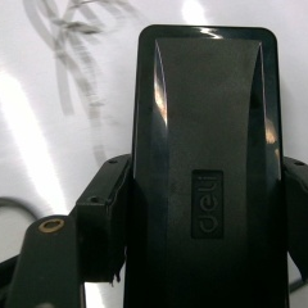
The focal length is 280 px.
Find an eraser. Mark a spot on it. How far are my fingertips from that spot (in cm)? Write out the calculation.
Where the fingertips would meet: pixel (195, 170), depth ≈ 11.2 cm
Eraser: pixel (204, 167), depth ≈ 7.6 cm
Ahead = object depth - fingertip depth = 7.6 - 11.2 = -3.6 cm
Right of the fingertips ≈ 0.0 cm
Down from the fingertips ≈ -0.3 cm
Distance = sqrt(ahead^2 + right^2 + down^2) = sqrt((-3.6)^2 + 0.0^2 + (-0.3)^2) = 3.6 cm
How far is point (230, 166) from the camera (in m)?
0.077
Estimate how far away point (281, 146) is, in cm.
8.0
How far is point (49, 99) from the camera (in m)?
0.122
